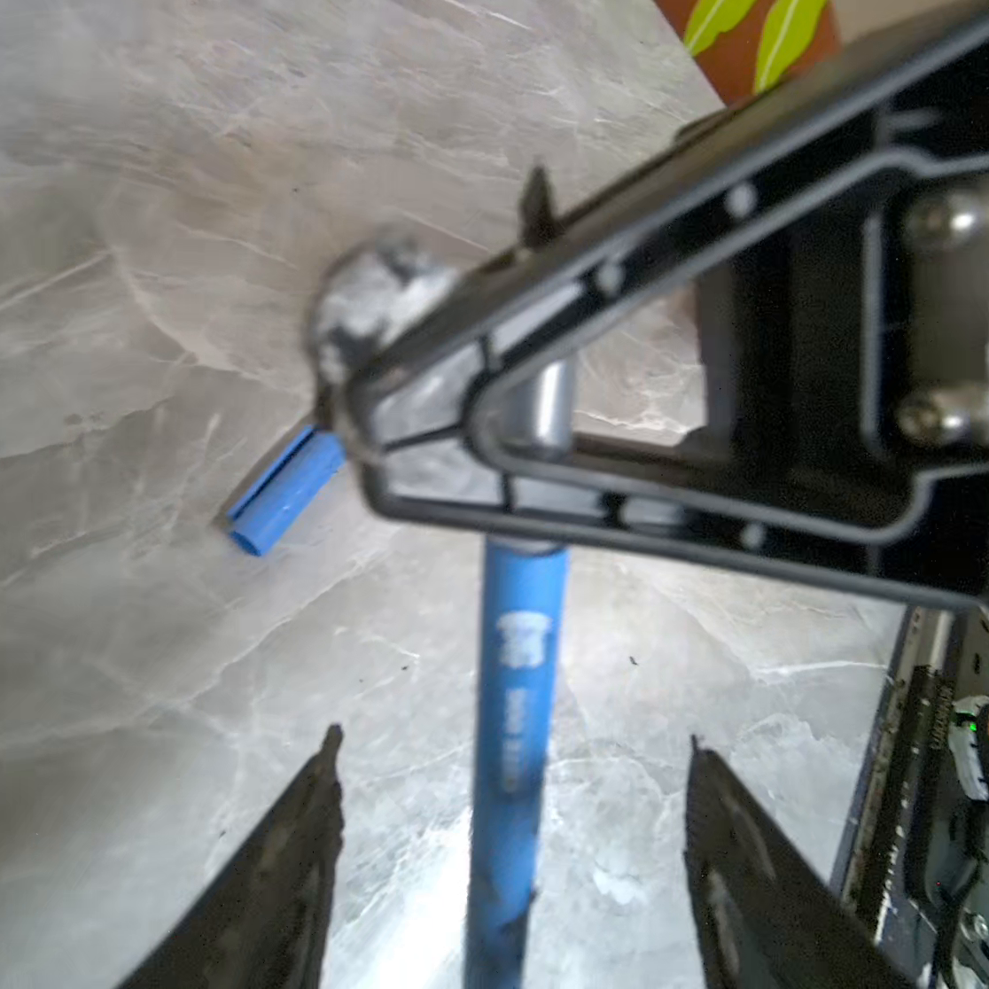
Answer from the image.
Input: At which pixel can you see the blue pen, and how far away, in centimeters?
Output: x=513, y=707, 8 centimeters
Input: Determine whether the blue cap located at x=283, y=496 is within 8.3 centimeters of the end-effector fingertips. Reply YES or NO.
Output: NO.
